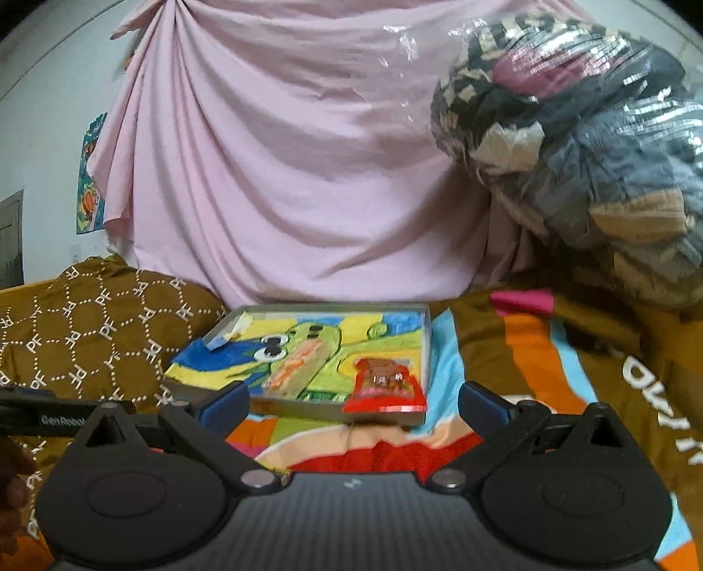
distance from camera to the spot at (187, 367): 44.4 cm.
distance from camera to the spot at (451, 245): 60.2 cm.
distance from camera to the spot at (182, 192): 58.9 cm.
distance from camera to the spot at (540, 131): 30.1 cm.
distance from camera to the spot at (353, 307): 57.8 cm.
distance from camera to the spot at (344, 289): 59.6 cm.
the spot at (451, 245) to the spot at (344, 289) dist: 22.4 cm.
